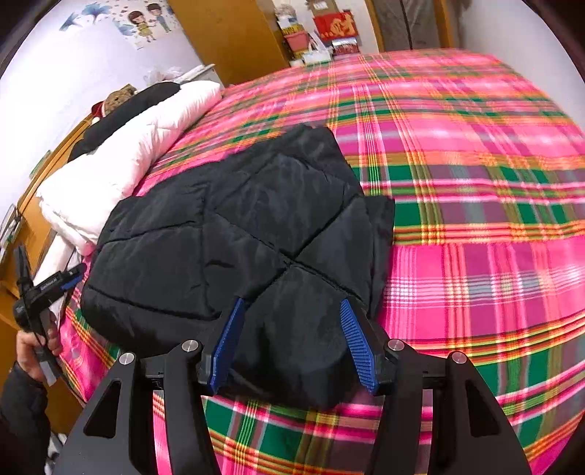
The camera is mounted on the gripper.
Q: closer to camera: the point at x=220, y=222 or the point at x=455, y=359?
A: the point at x=455, y=359
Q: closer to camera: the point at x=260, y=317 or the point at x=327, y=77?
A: the point at x=260, y=317
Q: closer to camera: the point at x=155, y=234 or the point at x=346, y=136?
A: the point at x=155, y=234
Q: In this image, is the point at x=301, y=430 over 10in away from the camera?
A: no
